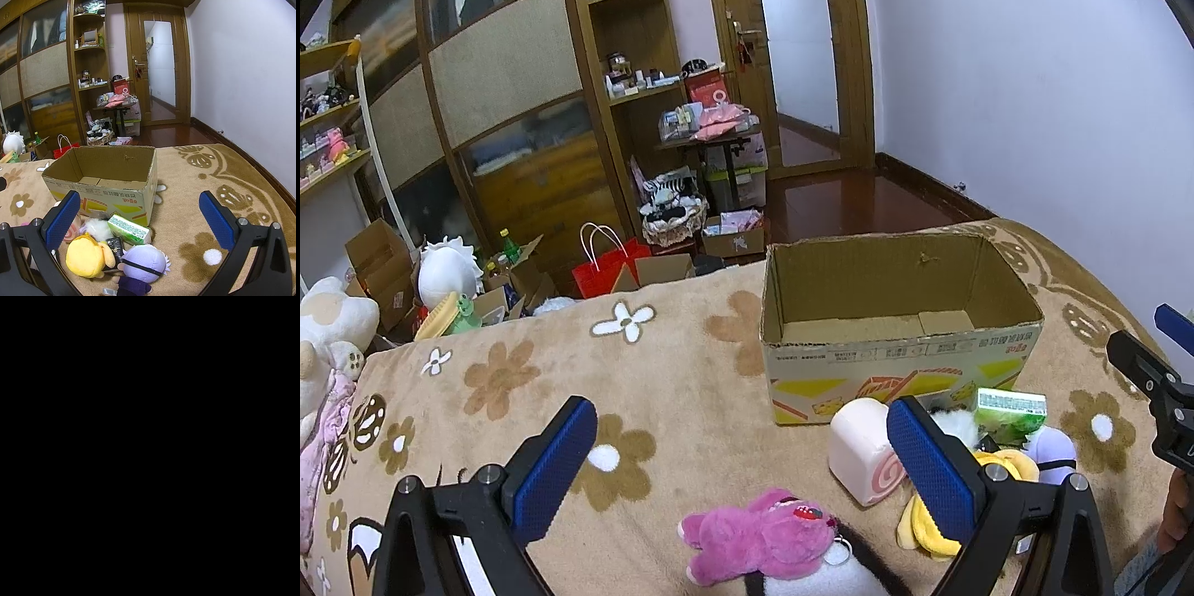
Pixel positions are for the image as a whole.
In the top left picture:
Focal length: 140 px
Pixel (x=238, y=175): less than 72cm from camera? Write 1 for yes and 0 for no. 1
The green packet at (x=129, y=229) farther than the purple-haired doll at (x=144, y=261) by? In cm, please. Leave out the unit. 5.1
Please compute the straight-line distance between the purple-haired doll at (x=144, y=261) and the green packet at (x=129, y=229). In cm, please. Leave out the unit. 6.5
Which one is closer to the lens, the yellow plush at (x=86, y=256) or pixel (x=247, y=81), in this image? yellow plush at (x=86, y=256)
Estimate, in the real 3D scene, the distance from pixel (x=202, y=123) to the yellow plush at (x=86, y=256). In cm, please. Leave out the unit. 206.2
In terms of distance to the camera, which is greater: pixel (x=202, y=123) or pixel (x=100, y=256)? pixel (x=202, y=123)
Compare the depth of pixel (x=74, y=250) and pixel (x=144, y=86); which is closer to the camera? pixel (x=74, y=250)
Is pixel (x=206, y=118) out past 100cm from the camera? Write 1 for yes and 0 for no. 1
